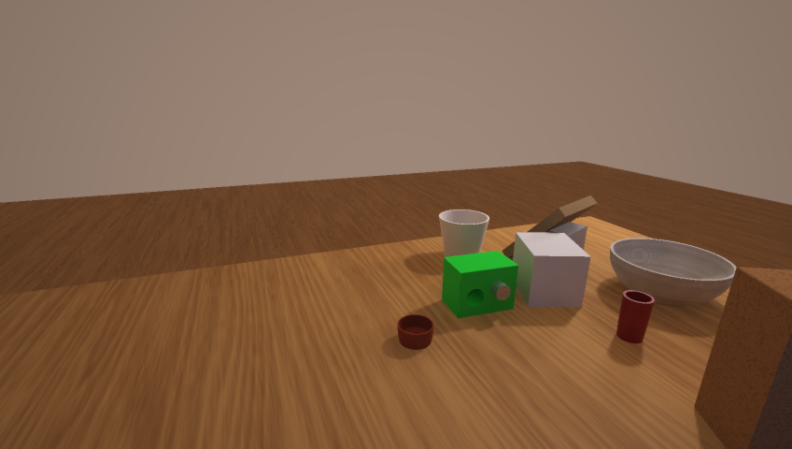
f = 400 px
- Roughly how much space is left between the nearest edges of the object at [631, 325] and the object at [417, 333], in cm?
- 23 cm.
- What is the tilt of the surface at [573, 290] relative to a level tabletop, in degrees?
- 90 deg.
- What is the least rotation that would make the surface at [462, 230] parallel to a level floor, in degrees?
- 80 deg.
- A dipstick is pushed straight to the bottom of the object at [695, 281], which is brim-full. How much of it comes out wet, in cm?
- 5 cm.
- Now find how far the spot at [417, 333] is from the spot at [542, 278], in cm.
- 19 cm.
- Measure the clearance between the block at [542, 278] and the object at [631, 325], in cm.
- 6 cm.
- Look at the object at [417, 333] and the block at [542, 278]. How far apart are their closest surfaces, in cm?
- 16 cm.
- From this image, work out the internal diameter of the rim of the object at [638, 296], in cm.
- 3 cm.
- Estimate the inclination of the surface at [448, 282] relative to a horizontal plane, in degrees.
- 90 deg.
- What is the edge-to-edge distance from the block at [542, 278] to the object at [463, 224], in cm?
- 6 cm.
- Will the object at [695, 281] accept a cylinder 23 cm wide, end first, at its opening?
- No.
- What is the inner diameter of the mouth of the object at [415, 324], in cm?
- 4 cm.
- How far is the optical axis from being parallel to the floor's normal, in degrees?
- 71 deg.
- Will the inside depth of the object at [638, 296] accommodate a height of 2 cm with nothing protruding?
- Yes.
